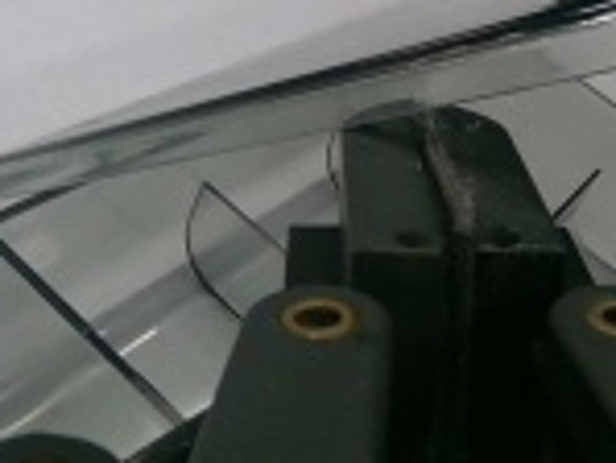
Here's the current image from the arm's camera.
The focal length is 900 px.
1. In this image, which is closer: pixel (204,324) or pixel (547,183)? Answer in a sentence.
The nearer one is pixel (204,324).
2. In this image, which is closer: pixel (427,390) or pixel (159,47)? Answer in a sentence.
The nearer one is pixel (427,390).
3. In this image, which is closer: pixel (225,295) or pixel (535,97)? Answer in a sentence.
The nearer one is pixel (225,295).
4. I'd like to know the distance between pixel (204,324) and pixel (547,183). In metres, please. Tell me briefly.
Just about 0.127m.
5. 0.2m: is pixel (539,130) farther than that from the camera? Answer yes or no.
Yes.
